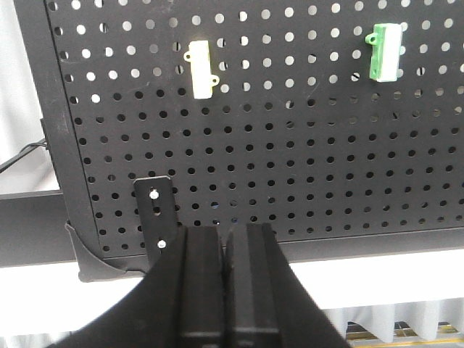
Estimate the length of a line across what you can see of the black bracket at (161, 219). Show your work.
Physical size ≈ 3.0 cm
Edge pixels: (141, 223), (177, 216)
Apparent size = sqrt((177 - 141)^2 + (223 - 216)^2) = 37 px
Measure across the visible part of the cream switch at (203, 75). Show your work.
Physical size ≈ 3.9 cm
Edge pixels: (194, 41), (209, 98)
Apparent size = sqrt((209 - 194)^2 + (98 - 41)^2) = 59 px
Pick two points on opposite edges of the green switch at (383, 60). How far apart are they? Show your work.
Physical size ≈ 3.8 cm
Edge pixels: (383, 23), (383, 82)
Apparent size = 82 - 23 = 59 px
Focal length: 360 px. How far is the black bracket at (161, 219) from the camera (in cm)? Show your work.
Distance = focal length * physical size / apparent size = 360 * 3.0 / 37 = 29.2 cm
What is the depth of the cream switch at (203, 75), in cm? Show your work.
Distance = focal length * physical size / apparent size = 360 * 3.9 / 59 = 23.8 cm
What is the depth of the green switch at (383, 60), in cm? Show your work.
Distance = focal length * physical size / apparent size = 360 * 3.8 / 59 = 23.2 cm
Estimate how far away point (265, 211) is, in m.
0.301
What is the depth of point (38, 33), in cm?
24.9
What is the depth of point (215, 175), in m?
0.288
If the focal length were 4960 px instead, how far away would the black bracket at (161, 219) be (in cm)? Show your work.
Distance = focal length * physical size / apparent size = 4960 * 3.0 / 37 = 402.2 cm
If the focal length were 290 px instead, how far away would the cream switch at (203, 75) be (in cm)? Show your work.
Distance = focal length * physical size / apparent size = 290 * 3.9 / 59 = 19.2 cm
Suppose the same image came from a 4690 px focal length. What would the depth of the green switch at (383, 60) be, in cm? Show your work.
Distance = focal length * physical size / apparent size = 4690 * 3.8 / 59 = 302.1 cm
